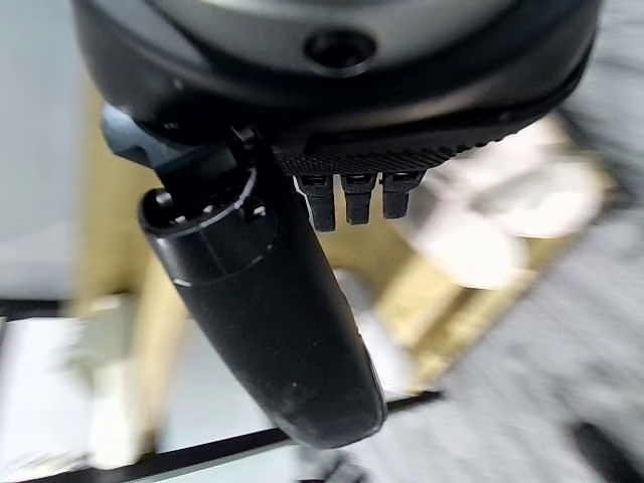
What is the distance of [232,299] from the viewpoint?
57 mm

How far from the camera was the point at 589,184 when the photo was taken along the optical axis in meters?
0.290

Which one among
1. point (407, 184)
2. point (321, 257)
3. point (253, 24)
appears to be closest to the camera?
point (253, 24)

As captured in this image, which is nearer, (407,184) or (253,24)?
(253,24)

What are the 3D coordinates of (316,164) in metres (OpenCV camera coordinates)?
(-0.001, -0.019, 0.066)

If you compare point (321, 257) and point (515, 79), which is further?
point (321, 257)

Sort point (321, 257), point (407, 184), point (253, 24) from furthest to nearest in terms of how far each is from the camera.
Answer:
1. point (407, 184)
2. point (321, 257)
3. point (253, 24)

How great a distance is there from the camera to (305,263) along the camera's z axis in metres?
0.061

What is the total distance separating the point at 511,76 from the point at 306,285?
0.157ft

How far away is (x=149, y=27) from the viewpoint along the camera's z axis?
39 mm

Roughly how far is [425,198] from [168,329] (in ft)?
1.051

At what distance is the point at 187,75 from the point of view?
4.3cm

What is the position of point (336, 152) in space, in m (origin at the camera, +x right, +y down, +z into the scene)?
(0.003, -0.020, 0.060)

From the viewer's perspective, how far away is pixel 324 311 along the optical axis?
0.216 feet

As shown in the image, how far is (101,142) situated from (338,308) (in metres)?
0.375

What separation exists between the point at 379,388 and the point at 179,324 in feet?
0.683

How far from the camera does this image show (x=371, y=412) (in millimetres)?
82

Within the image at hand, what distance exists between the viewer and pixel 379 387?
0.096 m

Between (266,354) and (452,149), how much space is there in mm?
58

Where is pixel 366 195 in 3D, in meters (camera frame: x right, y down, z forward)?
(0.021, -0.025, 0.137)

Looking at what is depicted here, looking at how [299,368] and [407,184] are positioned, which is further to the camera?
[407,184]

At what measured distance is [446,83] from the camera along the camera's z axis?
44mm

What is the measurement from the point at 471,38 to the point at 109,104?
5.8 centimetres
